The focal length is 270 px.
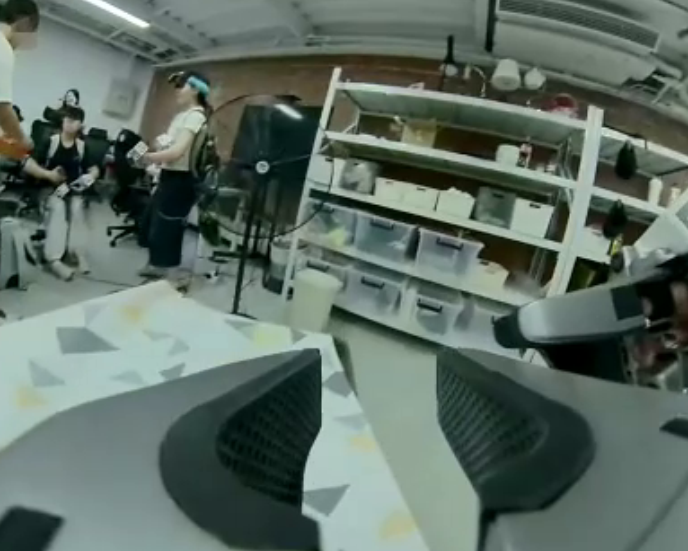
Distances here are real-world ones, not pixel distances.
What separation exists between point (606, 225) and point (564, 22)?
1.483 m

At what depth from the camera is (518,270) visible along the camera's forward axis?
6.722ft

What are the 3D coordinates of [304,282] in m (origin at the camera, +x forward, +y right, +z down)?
(1.923, -0.275, 0.053)

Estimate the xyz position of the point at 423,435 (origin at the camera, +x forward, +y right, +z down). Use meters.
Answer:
(1.308, 0.377, 0.830)

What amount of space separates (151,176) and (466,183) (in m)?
3.792

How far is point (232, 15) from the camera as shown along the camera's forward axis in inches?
94.95

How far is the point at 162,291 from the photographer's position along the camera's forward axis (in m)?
0.725

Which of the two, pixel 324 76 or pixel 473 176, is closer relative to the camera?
pixel 473 176

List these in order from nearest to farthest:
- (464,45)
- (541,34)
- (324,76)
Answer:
(541,34) → (464,45) → (324,76)

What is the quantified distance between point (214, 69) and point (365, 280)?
13.228 ft

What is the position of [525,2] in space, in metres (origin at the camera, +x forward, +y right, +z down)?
(1.026, 1.237, -1.842)

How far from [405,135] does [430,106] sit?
37.9cm

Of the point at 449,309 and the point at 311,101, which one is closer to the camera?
the point at 449,309

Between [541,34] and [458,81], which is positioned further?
[458,81]

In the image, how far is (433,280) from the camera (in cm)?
185.3

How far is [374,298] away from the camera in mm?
2083

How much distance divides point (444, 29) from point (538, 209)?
2.150 m

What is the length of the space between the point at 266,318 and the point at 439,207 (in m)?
1.527

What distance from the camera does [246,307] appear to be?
2.192 meters

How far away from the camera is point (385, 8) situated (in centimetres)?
184.3

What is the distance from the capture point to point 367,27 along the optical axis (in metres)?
2.259

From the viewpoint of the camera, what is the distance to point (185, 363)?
523mm

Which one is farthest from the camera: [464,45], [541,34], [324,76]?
[324,76]
